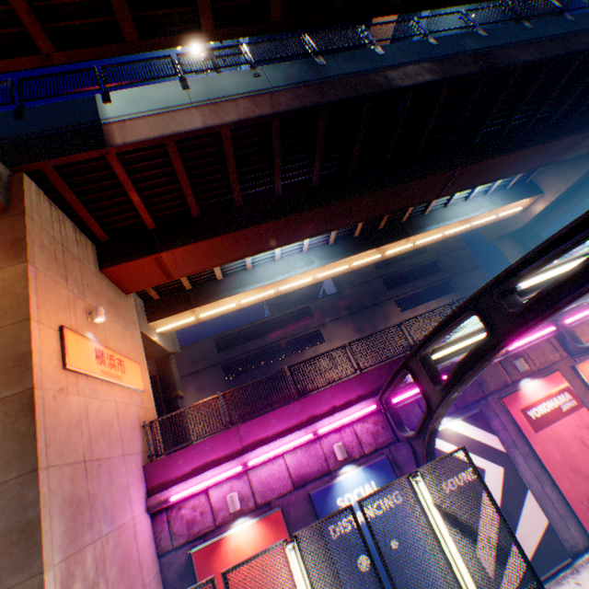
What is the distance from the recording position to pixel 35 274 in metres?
6.93

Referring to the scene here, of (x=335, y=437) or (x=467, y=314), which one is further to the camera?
(x=335, y=437)

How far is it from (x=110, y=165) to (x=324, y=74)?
8.06 metres

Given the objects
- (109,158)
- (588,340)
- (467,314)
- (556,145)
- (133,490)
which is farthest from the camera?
(556,145)

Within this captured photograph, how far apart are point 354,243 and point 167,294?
37.7 ft

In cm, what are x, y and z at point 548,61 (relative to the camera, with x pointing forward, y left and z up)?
(1227, -1061, 972)

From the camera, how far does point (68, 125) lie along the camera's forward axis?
348 inches

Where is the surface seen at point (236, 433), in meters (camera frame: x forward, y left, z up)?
(9.43, 1.87, -4.43)

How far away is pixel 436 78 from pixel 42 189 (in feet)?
46.4

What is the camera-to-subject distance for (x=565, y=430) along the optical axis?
389 inches

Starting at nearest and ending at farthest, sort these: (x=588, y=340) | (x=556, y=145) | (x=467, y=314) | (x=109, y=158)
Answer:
(x=467, y=314) < (x=109, y=158) < (x=588, y=340) < (x=556, y=145)

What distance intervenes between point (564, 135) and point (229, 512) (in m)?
22.9

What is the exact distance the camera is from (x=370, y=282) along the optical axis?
35.7 m

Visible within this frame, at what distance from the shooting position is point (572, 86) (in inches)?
574

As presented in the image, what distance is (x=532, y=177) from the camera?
846 inches

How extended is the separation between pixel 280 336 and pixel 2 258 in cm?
2643

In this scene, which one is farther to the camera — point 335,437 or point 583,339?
point 583,339

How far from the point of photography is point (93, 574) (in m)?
5.57

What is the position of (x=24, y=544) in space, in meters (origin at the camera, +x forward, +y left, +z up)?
(4.76, 4.36, -4.04)

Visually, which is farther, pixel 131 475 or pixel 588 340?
pixel 588 340

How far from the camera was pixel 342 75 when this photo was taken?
35.3ft

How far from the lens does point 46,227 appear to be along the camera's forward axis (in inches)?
319

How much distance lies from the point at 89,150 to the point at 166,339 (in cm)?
1185
